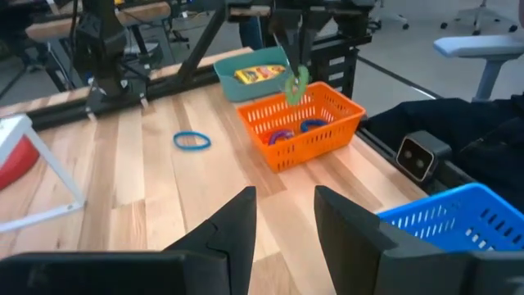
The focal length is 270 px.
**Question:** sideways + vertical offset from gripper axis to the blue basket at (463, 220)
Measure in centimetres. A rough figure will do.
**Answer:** Shift 18 cm right and 10 cm down.

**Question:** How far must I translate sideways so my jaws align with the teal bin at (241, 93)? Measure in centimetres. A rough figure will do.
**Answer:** Maybe 6 cm left.

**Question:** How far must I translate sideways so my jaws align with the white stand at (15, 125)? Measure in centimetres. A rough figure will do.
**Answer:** Maybe 26 cm left.

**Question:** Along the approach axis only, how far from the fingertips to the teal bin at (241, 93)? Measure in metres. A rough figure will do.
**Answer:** About 0.42 m along the axis.

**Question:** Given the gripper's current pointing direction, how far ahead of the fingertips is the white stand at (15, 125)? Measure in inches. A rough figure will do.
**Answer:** 6 in ahead.

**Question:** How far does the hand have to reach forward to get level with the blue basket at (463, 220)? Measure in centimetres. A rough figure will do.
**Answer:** Roughly 12 cm.

